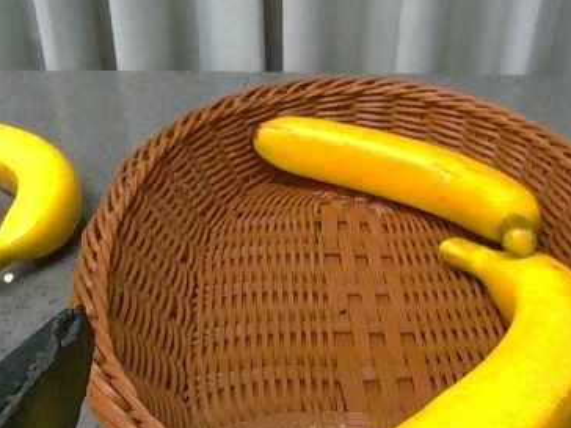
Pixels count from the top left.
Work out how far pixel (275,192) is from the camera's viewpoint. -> About 40.6 cm
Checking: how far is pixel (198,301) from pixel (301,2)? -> About 38.5 cm
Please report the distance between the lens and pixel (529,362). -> About 24.1 cm
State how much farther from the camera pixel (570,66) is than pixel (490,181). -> About 31.5 cm
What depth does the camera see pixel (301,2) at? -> About 60.3 cm
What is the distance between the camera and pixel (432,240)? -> About 36.5 cm
